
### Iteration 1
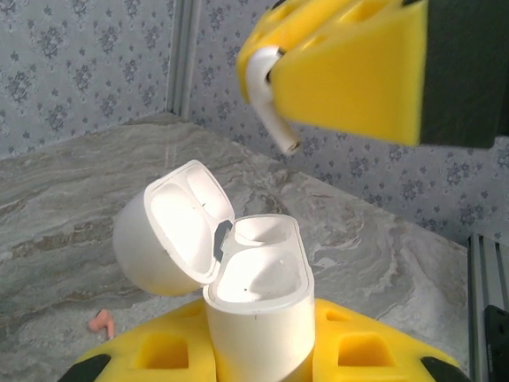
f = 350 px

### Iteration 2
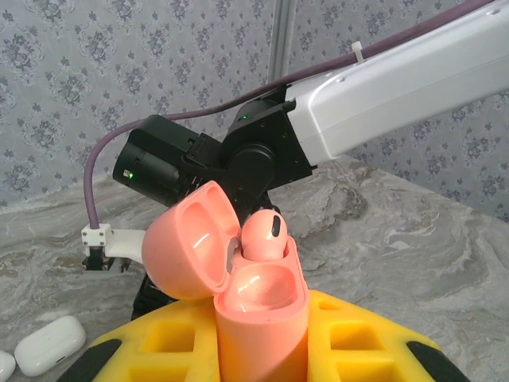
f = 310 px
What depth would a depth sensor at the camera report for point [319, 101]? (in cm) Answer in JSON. {"answer_cm": 21.6}
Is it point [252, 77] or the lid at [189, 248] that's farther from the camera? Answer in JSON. {"answer": "point [252, 77]"}
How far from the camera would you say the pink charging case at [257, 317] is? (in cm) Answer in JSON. {"answer_cm": 6.1}
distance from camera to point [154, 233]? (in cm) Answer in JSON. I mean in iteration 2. {"answer_cm": 6.8}
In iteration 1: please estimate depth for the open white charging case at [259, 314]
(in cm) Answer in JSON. {"answer_cm": 5.8}
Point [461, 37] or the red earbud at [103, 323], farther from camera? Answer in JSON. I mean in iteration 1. {"answer": "red earbud at [103, 323]"}
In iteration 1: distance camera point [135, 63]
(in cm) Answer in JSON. {"answer_cm": 73.3}
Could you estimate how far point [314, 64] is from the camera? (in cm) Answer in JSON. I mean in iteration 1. {"answer_cm": 8.7}
